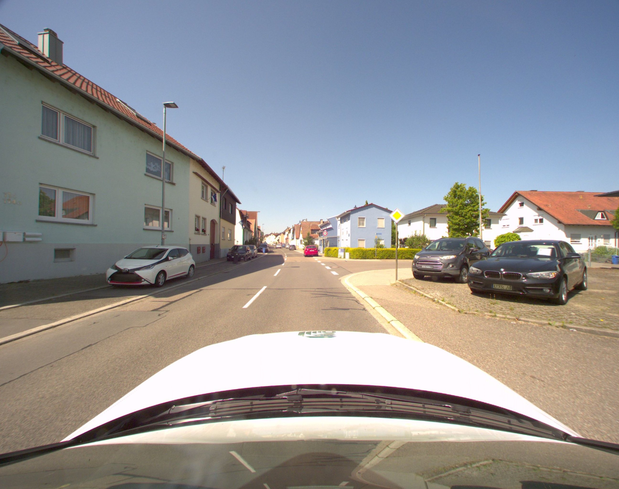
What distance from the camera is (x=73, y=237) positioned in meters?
9.14

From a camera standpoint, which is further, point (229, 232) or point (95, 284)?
point (229, 232)

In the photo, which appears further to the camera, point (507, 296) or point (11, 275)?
point (11, 275)

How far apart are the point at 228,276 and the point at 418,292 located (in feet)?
28.3

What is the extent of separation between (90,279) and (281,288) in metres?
7.28

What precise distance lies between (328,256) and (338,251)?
1.85m

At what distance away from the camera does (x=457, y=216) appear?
1528 centimetres

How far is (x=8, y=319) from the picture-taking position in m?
4.62

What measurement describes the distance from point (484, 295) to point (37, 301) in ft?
37.8

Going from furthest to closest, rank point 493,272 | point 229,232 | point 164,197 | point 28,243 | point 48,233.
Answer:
point 229,232
point 164,197
point 48,233
point 28,243
point 493,272

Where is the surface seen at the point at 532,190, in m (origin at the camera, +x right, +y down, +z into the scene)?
(35.14, -8.29, 37.24)

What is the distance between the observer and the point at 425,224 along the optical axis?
30564 mm

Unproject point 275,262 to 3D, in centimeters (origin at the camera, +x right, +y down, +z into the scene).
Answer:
(-348, 171, 2120)

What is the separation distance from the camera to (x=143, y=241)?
1225 cm

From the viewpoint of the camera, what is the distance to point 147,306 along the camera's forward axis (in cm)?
595

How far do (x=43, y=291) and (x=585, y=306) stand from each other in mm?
13804

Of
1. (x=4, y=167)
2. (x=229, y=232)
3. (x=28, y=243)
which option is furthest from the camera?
(x=229, y=232)

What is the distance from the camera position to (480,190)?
42.6 feet

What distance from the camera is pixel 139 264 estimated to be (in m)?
7.92

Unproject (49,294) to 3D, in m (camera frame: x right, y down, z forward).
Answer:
(-7.39, 1.42, 6.47)

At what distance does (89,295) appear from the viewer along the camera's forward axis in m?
6.79

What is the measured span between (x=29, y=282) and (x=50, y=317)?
15.6 feet
